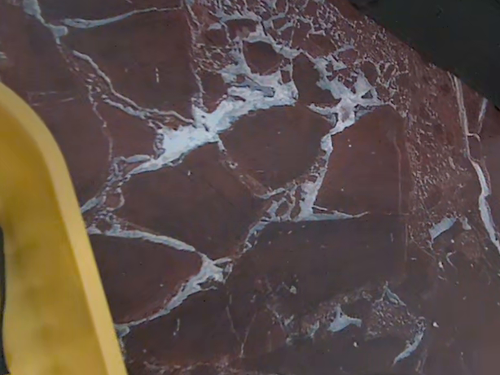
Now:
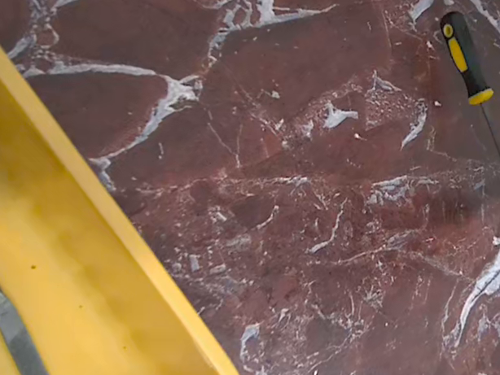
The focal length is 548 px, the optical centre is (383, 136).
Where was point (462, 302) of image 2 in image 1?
out of view
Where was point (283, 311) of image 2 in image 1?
out of view
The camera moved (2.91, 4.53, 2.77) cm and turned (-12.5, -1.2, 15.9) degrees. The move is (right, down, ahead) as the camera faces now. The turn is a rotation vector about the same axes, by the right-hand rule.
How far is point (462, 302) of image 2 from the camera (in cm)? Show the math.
Match in image 1: out of view, so can't triangulate
Estimated depth: about 35.7 cm
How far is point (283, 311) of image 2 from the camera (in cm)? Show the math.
Match in image 1: out of view, so can't triangulate
Estimated depth: about 28.1 cm
